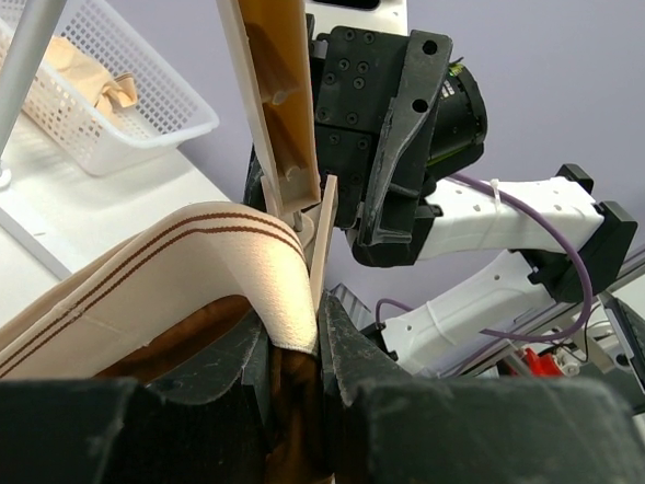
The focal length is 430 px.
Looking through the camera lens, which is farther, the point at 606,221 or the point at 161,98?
the point at 161,98

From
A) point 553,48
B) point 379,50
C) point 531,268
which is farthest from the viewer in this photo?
point 553,48

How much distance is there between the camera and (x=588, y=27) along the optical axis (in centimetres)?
62.2

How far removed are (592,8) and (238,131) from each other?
1.900ft

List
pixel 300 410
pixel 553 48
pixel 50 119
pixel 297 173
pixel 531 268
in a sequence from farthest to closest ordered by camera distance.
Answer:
pixel 553 48 > pixel 50 119 > pixel 531 268 > pixel 297 173 > pixel 300 410

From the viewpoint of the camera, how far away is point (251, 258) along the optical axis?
4.21 inches

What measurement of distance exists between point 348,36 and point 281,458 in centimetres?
19.2

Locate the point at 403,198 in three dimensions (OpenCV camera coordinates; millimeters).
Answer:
(40, -21, 215)

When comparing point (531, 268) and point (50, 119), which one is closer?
point (531, 268)

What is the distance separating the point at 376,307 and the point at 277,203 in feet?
2.42

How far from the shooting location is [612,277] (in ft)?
1.45

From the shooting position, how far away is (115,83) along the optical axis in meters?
0.67

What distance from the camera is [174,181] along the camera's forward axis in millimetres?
704

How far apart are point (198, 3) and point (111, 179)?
343mm

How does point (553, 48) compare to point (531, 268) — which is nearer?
point (531, 268)

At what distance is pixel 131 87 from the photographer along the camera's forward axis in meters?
0.70

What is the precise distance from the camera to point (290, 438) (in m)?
0.09

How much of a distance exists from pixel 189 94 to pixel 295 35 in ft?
2.25

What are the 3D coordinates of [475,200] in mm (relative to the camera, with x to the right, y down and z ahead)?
(134, -36, 376)

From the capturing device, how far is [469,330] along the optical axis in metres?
0.50

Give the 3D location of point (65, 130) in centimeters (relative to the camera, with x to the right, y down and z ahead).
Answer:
(-32.7, -14.1, 54.0)

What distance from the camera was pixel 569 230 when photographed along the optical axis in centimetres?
40.3

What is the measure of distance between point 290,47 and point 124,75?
73.0 cm
